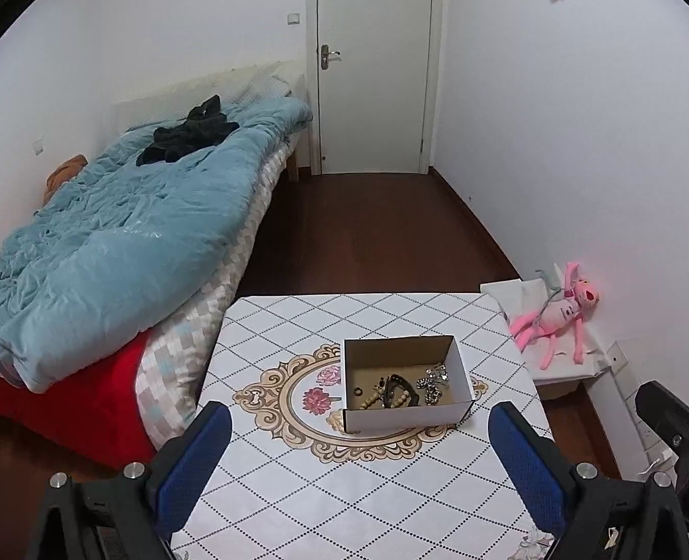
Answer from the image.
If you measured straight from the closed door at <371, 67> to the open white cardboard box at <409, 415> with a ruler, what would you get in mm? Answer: 2246
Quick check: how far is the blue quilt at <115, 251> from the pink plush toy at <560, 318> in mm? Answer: 1181
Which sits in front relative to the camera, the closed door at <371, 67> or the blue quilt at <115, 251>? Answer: blue quilt
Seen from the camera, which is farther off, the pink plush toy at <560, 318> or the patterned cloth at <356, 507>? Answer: pink plush toy
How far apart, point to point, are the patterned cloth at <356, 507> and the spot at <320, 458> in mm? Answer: 86
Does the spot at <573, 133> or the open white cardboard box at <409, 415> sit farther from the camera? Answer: spot at <573, 133>
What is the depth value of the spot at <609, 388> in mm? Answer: 670
